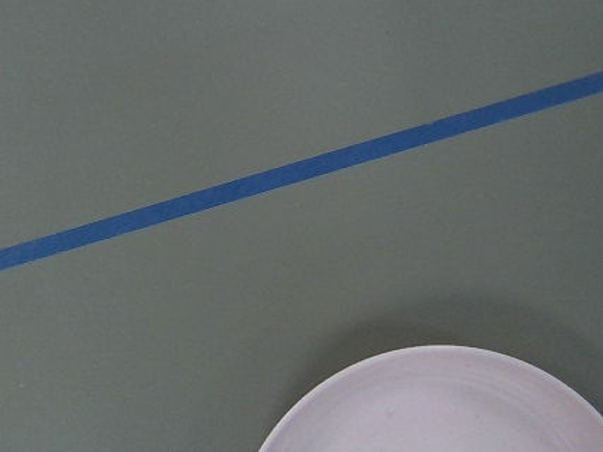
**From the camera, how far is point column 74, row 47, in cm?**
Around 33.3 centimeters

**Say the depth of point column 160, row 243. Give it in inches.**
Around 13.2 inches

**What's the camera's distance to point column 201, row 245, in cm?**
Around 33.5 centimeters

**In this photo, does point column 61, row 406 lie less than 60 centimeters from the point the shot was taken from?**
Yes

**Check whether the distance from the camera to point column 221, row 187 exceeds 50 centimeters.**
No

